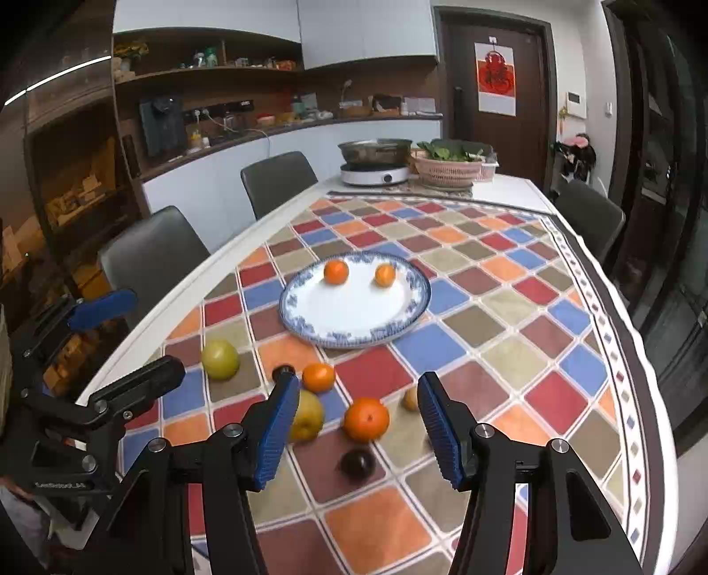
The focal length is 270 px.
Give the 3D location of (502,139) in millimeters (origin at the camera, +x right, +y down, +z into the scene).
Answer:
(1247, -1424, 1790)

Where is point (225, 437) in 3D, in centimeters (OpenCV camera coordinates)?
(-4.3, 4.3, 7.2)

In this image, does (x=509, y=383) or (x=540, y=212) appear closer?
(x=509, y=383)

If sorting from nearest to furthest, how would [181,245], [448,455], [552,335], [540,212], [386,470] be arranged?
[448,455] < [386,470] < [552,335] < [540,212] < [181,245]

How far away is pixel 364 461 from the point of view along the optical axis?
0.199 metres

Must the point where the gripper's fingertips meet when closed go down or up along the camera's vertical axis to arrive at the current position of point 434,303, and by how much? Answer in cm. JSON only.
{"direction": "up", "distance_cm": 3.9}

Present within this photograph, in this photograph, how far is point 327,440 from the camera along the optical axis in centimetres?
23.7

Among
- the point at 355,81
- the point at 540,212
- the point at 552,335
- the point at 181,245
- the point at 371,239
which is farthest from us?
the point at 355,81

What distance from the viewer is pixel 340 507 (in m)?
0.184

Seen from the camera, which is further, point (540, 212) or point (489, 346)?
point (540, 212)

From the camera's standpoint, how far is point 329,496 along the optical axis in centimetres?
19.3

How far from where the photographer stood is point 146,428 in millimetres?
239

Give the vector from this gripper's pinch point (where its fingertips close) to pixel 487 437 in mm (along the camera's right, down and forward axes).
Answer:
(40, 6, -57)

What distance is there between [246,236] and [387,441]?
23.39 inches

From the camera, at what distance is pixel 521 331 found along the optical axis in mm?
316

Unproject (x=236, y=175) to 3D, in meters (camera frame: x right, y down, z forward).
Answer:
(-0.603, -0.642, 1.148)

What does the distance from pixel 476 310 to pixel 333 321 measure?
0.651 ft

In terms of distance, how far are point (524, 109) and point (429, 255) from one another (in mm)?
2272

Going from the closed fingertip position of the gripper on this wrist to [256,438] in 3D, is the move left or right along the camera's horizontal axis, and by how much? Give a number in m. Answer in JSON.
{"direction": "left", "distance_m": 0.034}

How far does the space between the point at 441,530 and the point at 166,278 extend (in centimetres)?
97.1

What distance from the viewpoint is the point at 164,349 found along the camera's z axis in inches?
13.69

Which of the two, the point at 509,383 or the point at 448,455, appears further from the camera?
the point at 509,383

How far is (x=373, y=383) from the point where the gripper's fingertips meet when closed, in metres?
0.164

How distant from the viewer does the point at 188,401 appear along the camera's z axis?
0.275 meters

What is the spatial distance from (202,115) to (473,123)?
2.077 m

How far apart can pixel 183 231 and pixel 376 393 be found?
90.3 cm

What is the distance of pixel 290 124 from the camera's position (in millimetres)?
1579
